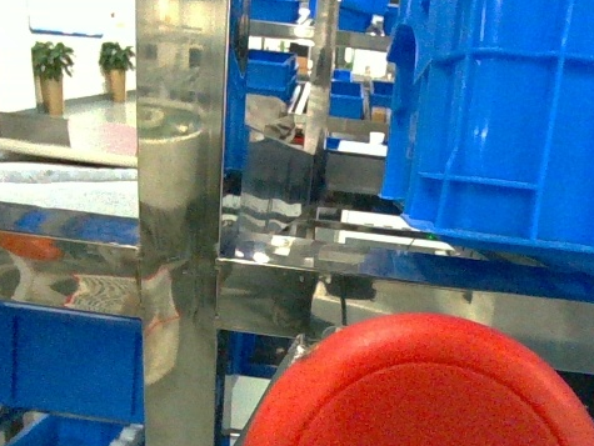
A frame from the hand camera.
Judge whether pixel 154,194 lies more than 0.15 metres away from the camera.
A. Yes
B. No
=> A
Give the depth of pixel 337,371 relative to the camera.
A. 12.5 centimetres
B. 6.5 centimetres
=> B
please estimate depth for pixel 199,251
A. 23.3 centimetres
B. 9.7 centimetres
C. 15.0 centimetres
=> A
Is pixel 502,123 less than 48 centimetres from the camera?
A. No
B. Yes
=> B
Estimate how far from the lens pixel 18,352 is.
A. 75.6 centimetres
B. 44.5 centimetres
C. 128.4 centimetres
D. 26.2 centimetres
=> A
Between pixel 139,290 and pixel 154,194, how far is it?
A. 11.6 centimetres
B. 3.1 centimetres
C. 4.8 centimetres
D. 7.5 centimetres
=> C
